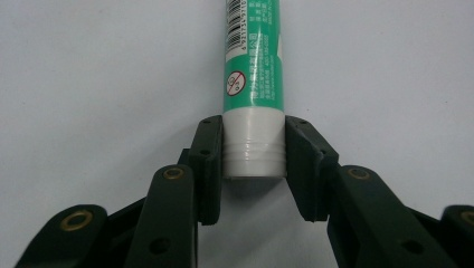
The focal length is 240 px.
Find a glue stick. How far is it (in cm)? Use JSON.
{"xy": [254, 159], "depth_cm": 8.3}
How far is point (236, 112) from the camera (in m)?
0.09
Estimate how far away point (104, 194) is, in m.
0.11
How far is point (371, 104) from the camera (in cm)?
11.7
